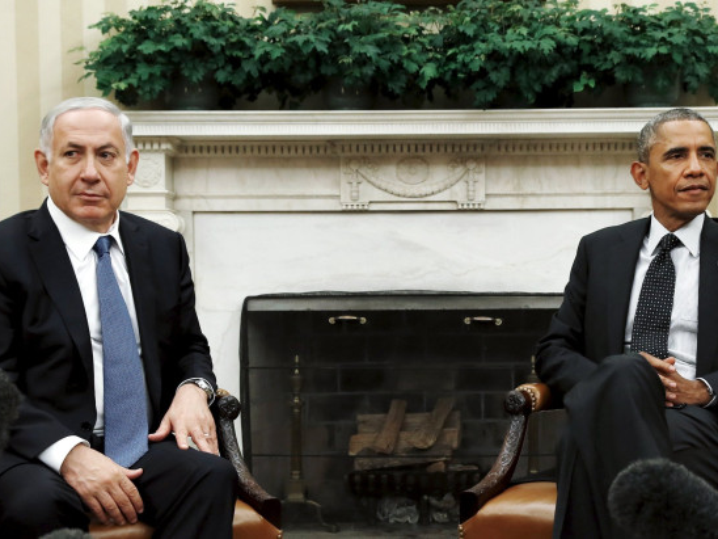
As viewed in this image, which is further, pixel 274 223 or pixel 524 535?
pixel 274 223

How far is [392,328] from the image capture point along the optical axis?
3.75 metres

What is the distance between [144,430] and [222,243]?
5.89 feet

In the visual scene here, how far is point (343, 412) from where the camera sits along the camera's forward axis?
12.7ft

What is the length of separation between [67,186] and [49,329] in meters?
0.31

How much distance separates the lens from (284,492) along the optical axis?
3.80m

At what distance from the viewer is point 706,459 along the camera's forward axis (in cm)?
207

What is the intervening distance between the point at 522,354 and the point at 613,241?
1.39 m

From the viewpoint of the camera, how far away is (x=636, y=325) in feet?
7.71

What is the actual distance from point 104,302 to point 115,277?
0.08m

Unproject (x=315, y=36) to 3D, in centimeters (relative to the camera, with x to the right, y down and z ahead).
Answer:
(-15, -81, 337)

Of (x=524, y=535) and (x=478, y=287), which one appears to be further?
(x=478, y=287)

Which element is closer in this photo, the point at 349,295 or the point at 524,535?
the point at 524,535

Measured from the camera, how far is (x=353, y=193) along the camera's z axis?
370 centimetres

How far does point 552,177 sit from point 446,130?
0.49 m

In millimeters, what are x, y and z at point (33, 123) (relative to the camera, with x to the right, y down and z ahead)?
(-1254, -560, 3773)

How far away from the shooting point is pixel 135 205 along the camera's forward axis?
363 cm

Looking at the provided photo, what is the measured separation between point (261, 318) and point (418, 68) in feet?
3.86

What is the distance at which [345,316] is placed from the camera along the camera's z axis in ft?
11.8

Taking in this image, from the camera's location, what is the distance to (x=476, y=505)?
83.8 inches

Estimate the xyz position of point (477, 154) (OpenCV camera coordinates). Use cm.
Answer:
(45, -43, 366)
